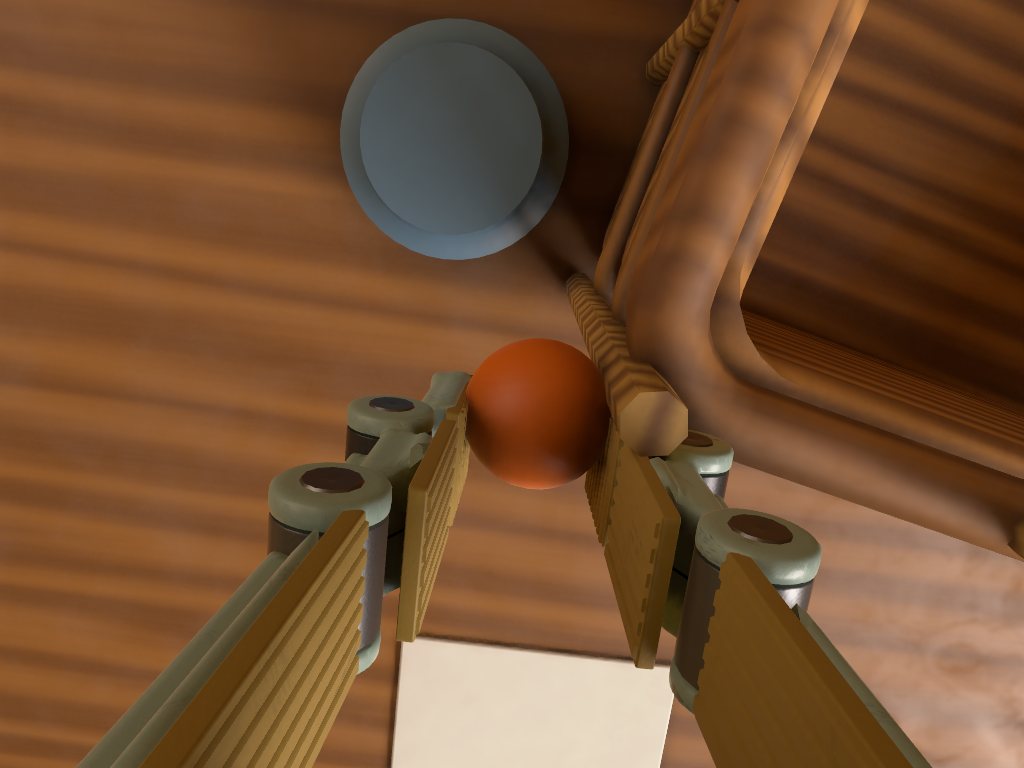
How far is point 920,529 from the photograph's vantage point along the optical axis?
43.8 centimetres

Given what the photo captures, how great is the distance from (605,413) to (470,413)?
3.6cm

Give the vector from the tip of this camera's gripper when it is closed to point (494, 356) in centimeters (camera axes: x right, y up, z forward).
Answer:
(-1.0, 2.8, -0.5)

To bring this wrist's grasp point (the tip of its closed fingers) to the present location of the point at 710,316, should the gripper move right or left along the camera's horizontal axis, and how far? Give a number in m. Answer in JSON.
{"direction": "right", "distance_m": 0.046}

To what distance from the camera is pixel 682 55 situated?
288mm

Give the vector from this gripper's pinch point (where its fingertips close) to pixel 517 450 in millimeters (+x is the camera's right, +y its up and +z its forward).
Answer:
(-4, 4, -16)

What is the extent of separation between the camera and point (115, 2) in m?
0.37

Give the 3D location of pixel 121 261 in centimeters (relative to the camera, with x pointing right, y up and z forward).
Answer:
(-22.2, 7.0, 40.9)

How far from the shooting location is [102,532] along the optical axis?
0.45m

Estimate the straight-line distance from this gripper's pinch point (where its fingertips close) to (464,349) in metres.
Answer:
0.22

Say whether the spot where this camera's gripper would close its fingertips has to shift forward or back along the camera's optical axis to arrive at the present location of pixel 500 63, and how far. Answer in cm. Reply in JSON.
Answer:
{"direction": "forward", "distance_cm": 12.3}

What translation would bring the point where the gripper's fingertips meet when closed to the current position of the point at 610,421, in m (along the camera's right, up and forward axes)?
(0.020, 0.011, -0.009)

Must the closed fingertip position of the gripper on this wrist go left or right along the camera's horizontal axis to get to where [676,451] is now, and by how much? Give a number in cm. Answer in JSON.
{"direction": "right", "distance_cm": 3.2}

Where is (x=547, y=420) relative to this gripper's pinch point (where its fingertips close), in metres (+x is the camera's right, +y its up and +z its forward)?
(0.003, 0.011, -0.019)

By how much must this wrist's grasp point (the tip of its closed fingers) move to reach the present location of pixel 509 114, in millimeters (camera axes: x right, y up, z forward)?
(-7, 143, 128)

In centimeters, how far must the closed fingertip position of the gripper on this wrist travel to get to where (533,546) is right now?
26.1

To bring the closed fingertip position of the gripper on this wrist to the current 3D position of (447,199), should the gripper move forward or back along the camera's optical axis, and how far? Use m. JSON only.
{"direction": "forward", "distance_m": 0.138}

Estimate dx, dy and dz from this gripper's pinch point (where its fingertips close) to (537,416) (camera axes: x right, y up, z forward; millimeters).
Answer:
(1, 13, -19)

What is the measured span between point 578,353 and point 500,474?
3.9cm

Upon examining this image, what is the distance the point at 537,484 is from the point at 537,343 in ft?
0.12
